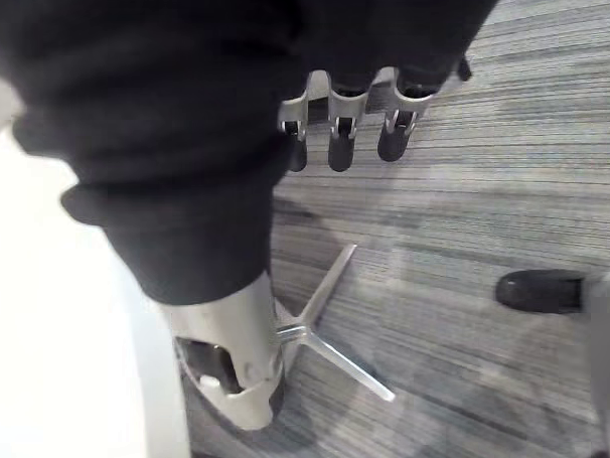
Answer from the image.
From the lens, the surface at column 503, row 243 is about 20.3 inches away.
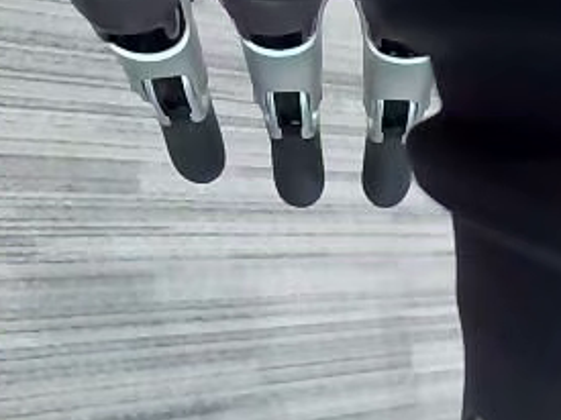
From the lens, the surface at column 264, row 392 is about 23.6 inches away.
